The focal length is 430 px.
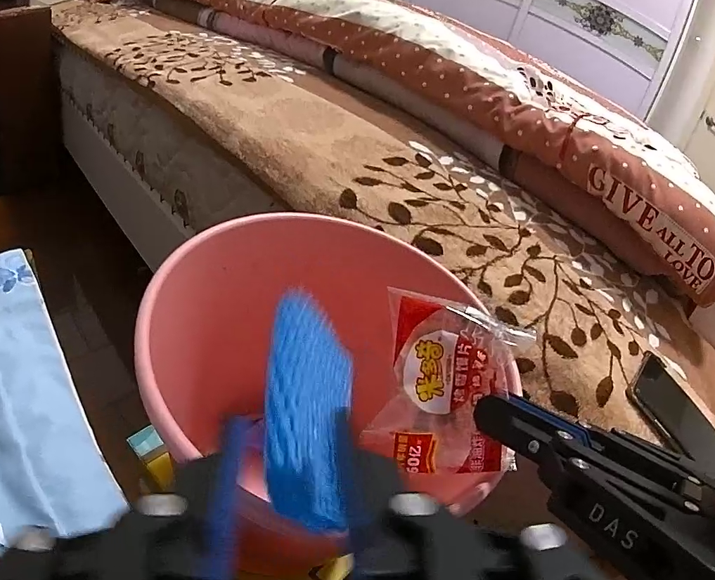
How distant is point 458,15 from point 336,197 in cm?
264.3

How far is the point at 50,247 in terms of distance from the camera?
84.8cm

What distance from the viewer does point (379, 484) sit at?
8.8 cm

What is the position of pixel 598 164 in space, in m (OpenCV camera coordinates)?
(0.263, -0.134, 0.399)

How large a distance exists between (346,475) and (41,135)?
4.144ft

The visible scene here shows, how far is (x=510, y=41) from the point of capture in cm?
219.0

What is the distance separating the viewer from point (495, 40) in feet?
4.845

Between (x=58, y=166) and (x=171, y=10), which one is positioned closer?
(x=171, y=10)

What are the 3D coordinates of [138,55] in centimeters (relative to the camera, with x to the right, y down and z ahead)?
(-36.7, -42.6, 61.1)

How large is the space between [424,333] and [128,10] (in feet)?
4.040

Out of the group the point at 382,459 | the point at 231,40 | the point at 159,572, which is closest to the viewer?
the point at 159,572

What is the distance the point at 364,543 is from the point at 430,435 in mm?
130

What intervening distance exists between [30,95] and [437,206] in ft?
3.567

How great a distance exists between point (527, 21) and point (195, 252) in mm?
2656

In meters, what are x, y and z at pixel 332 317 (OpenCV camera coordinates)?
(-0.020, 0.022, 0.345)

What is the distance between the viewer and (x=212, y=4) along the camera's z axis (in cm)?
77.7

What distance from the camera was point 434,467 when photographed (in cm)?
19.0

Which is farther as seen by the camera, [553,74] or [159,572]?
[553,74]

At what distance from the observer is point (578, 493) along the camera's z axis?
10.9cm

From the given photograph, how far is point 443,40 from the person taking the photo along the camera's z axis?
20.31 inches

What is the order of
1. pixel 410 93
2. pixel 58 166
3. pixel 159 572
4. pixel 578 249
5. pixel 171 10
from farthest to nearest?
pixel 58 166, pixel 171 10, pixel 410 93, pixel 578 249, pixel 159 572

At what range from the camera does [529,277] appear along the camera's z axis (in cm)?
36.9

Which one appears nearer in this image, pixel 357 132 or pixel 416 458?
pixel 416 458
